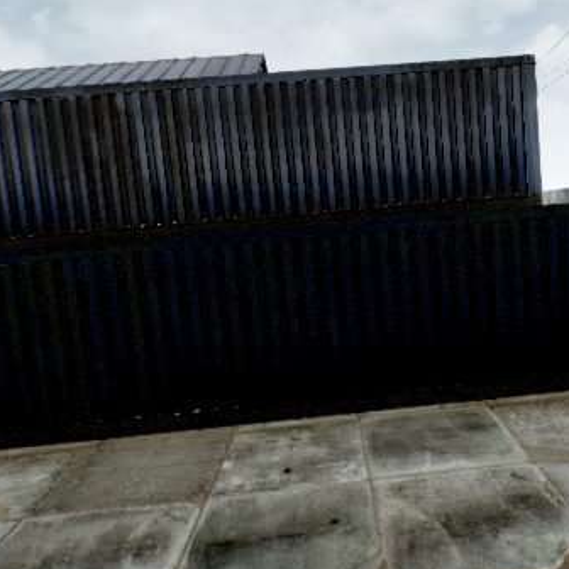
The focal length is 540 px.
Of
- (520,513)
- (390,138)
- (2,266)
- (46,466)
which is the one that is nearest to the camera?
(520,513)

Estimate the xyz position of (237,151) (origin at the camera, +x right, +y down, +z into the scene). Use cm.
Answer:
(-83, -264, 1076)

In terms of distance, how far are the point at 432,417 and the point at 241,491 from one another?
3.08 metres

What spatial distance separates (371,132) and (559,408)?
6115 mm

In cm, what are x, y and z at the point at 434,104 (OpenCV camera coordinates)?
(302, -362, 1034)

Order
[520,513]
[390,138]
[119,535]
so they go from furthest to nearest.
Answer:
1. [390,138]
2. [119,535]
3. [520,513]

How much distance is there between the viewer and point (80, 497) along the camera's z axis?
7.09 metres

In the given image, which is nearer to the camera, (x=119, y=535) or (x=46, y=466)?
(x=119, y=535)

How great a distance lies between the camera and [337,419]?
8.43m

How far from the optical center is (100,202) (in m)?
11.1

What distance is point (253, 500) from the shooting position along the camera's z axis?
635 centimetres

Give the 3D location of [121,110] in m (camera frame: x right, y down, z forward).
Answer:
(-3.04, -3.38, 10.86)

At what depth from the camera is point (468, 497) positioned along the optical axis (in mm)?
5689

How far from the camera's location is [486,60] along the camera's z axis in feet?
33.1

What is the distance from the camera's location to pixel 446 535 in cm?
509

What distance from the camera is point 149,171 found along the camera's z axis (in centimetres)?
1098

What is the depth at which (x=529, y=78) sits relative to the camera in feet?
32.9

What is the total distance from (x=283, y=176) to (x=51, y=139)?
4.47 meters

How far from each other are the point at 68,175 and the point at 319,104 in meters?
5.03

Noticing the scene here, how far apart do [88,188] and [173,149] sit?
1.81m

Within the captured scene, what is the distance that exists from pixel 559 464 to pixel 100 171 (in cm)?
941

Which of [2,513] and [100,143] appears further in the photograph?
[100,143]

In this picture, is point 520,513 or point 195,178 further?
point 195,178
